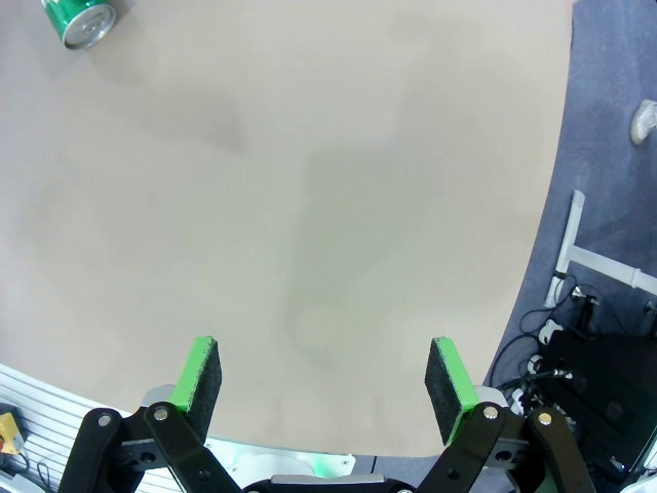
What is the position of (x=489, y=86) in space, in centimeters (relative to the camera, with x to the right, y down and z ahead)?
(14.9, -15.7, 30.2)

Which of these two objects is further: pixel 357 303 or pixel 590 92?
pixel 590 92

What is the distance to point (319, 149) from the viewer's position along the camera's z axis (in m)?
0.30

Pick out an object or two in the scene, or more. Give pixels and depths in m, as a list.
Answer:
- green can [81,20]: 0.201 m

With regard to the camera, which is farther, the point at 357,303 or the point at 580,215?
the point at 580,215

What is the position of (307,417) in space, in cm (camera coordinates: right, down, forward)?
(-2.3, 16.7, 35.2)

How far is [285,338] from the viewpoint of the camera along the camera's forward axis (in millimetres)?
329

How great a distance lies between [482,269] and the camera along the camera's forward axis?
1.115ft

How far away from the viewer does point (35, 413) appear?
0.46m

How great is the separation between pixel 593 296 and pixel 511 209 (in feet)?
4.71

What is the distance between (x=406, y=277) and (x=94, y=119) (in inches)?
12.42

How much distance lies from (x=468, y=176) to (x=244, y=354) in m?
0.26

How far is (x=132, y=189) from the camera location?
0.926 feet

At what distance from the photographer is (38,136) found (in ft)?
0.84

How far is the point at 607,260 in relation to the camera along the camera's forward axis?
1089 mm

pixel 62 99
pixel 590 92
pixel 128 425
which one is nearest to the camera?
pixel 128 425

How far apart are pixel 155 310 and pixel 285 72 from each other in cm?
23.7

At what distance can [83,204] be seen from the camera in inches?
10.95
